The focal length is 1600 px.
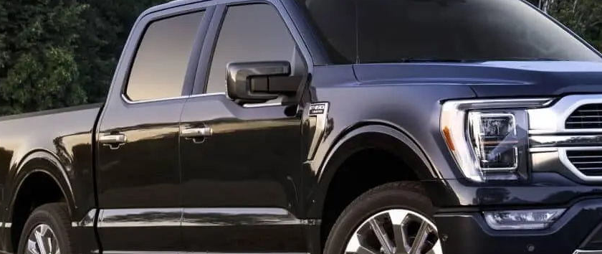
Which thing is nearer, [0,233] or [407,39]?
[407,39]

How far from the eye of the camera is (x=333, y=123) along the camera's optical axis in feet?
27.2

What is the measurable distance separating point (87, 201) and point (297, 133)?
2.36 metres

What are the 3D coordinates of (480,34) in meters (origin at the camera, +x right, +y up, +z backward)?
(1.02, 0.52, -9.14)

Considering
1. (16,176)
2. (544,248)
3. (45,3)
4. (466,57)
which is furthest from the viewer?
(45,3)

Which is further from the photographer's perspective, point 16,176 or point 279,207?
point 16,176

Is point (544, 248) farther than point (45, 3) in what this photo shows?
No

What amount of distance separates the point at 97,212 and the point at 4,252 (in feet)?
5.19

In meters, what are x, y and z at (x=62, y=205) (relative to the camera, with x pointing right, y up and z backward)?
(-1.62, -0.53, -10.81)

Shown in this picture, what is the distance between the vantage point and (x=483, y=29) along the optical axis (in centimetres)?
920

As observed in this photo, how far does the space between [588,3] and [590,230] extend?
72.8 meters

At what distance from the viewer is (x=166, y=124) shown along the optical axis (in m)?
9.58

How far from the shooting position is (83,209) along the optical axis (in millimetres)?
10419

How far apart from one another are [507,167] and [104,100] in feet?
13.1

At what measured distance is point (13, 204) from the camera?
1143 centimetres

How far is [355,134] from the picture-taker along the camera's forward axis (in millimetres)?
8139

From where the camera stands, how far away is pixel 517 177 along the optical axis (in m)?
7.52

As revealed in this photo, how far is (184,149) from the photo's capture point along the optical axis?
9.38 metres

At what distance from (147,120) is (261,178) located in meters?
1.26

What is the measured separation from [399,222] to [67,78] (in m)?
59.0

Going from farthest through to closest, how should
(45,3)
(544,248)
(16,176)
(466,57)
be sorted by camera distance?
(45,3), (16,176), (466,57), (544,248)

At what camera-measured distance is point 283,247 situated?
8.71 m

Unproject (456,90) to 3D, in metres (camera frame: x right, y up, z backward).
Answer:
(0.74, 0.18, -7.65)
